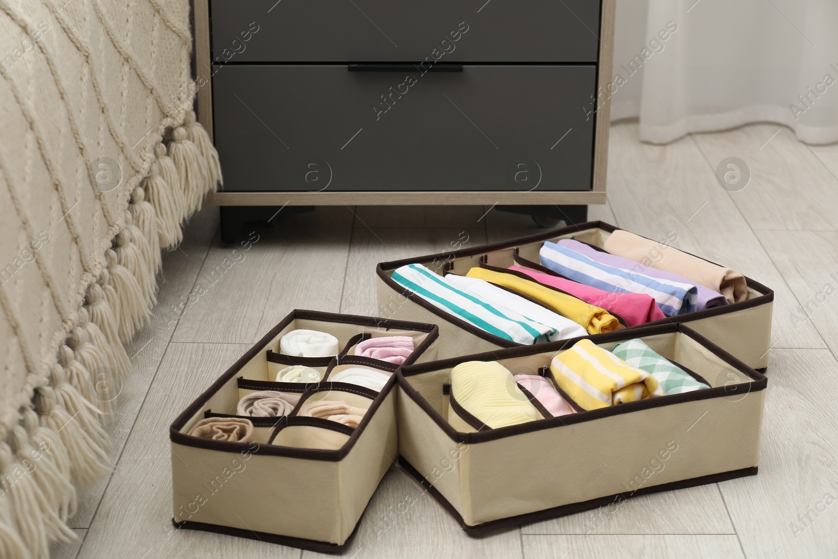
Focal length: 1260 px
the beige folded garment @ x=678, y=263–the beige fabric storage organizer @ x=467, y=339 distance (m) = 0.27
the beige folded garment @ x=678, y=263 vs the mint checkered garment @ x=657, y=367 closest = mint checkered garment
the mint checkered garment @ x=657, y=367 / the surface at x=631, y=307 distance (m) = 0.13
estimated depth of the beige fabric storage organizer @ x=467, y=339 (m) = 1.23
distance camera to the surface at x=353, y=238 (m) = 1.64
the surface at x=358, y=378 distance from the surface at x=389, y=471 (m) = 0.09
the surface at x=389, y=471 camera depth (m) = 1.14
